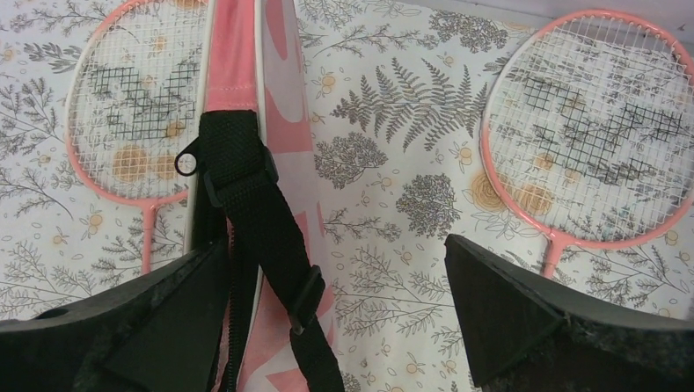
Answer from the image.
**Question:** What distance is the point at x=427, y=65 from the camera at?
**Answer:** 38.9 cm

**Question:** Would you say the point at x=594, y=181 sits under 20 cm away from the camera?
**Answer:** nope

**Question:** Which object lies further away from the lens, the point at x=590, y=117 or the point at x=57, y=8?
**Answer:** the point at x=57, y=8

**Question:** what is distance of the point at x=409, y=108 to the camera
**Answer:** 38.0 cm

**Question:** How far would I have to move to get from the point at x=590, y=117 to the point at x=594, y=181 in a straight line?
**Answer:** 6.4 cm

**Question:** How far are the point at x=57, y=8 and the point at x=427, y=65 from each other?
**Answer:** 42.5 cm

